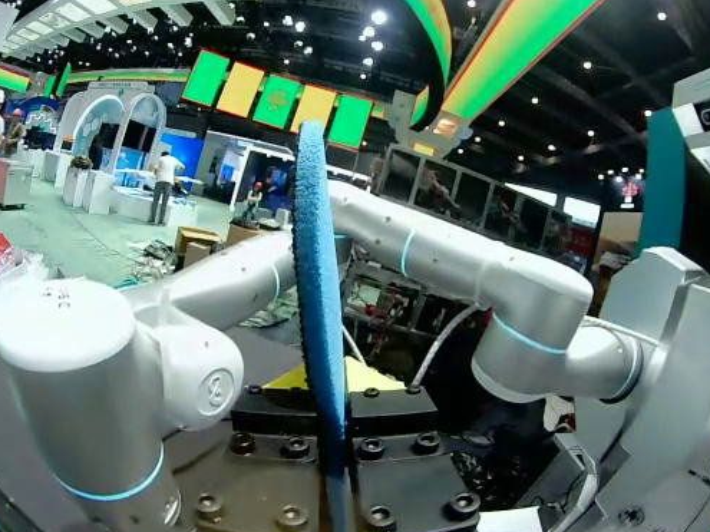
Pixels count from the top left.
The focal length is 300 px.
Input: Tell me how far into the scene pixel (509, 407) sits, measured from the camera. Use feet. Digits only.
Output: 7.6
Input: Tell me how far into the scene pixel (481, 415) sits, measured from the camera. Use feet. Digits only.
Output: 7.0
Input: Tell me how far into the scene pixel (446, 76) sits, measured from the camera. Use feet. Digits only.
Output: 15.9
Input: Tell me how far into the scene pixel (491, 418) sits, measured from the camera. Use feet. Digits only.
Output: 7.0
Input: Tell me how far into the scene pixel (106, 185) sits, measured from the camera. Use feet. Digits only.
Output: 12.8
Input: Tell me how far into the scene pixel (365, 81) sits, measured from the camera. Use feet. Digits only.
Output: 21.8
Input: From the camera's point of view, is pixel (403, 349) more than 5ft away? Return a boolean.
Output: true
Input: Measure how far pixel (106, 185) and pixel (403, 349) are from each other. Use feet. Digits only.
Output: 17.7
